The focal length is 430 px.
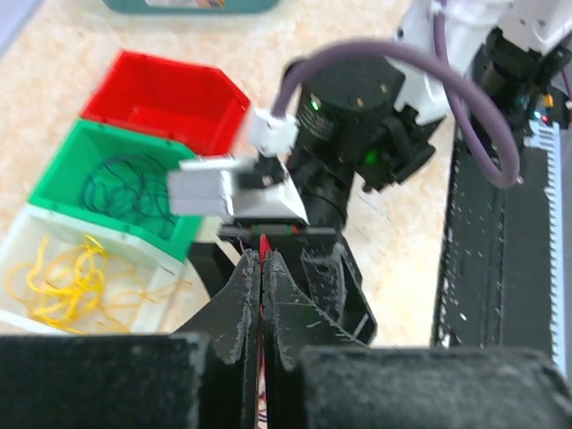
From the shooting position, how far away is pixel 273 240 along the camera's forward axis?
0.255m

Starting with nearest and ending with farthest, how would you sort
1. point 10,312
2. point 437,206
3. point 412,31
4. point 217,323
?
1. point 217,323
2. point 412,31
3. point 10,312
4. point 437,206

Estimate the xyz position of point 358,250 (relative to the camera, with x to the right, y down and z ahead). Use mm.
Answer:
(85, 43, 518)

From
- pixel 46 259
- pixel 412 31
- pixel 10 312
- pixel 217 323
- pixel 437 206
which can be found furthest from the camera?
pixel 437 206

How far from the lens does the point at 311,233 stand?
0.819 ft

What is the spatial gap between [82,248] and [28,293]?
75 mm

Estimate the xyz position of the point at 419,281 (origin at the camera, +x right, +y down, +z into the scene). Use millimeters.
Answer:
(153, 77, 503)

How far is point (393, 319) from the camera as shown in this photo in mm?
483

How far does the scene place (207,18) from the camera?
68.8 cm

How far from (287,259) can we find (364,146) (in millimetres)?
96

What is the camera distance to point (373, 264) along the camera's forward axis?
1.675 ft

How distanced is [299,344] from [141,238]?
397 millimetres

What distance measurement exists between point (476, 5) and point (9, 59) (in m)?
0.688

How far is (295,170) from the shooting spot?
1.015ft

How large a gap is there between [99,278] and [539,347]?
0.492 metres

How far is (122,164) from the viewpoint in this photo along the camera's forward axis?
54.9 cm

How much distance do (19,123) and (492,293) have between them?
66.8 cm

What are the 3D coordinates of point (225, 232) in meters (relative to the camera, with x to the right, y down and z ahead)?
(-0.040, 0.012, 0.278)

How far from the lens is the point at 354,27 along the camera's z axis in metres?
0.678

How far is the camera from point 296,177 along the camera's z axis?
0.304 meters

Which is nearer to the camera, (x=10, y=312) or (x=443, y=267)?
(x=10, y=312)

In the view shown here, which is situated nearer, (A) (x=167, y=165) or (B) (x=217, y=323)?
(B) (x=217, y=323)
